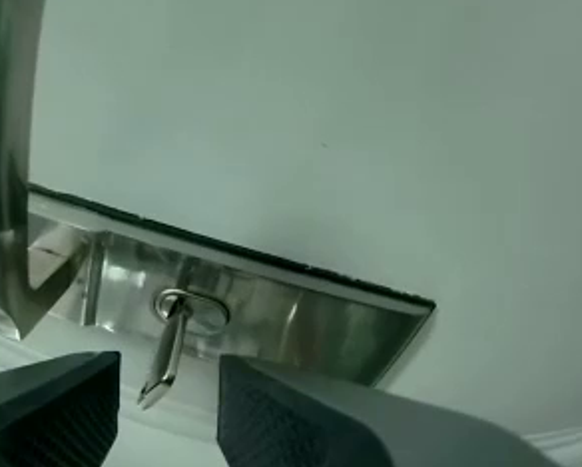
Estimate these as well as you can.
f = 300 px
Is the gap between the camera and point (x=106, y=60) smaller than 4.4 cm? True or false?

false

Is the gap between the camera and the metal lock plate at (x=186, y=278) smaller than 24 cm? True or false?

true

Is the gap between the camera and point (x=282, y=224) smaller than 10 cm? True or false?

false

